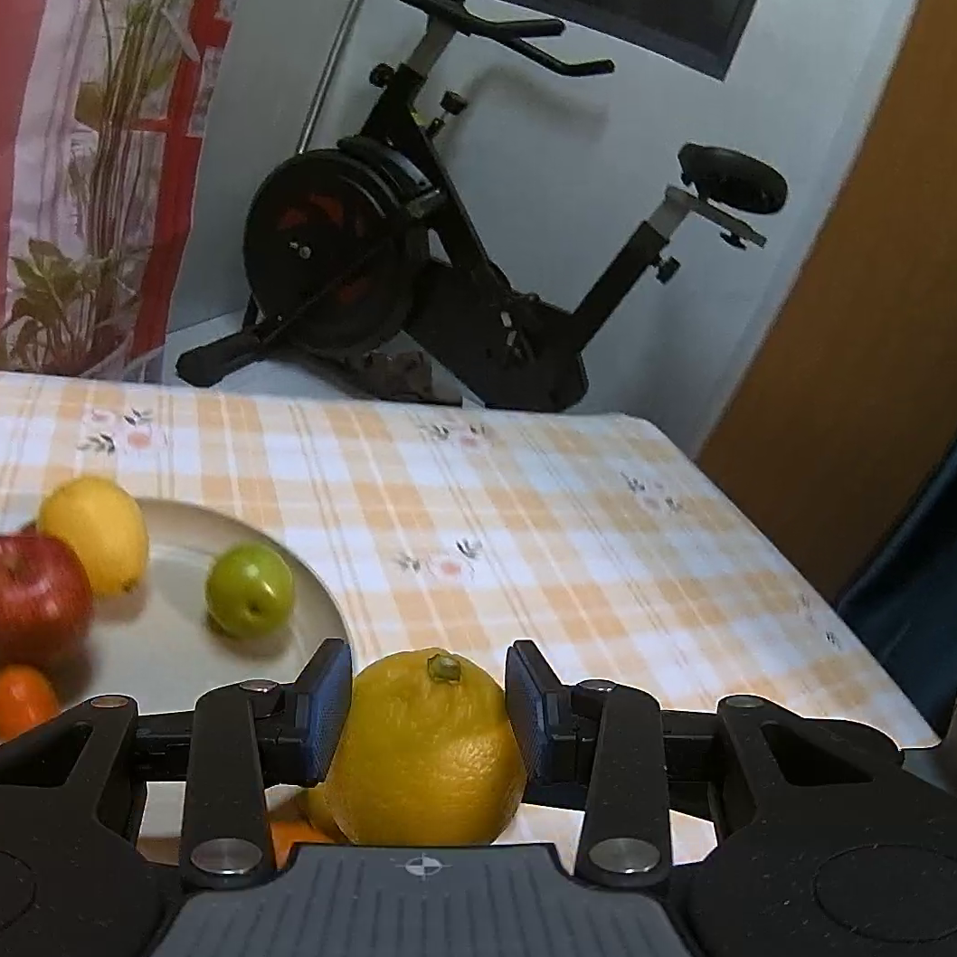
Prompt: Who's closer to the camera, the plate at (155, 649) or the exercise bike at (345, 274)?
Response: The plate.

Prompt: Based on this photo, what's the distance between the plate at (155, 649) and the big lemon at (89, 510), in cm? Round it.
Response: Around 7 centimeters.

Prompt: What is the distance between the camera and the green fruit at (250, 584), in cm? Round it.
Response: Around 31 centimeters.

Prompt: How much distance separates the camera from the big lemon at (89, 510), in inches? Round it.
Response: Around 12 inches.

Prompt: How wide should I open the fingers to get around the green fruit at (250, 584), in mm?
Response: Around 43 millimeters.

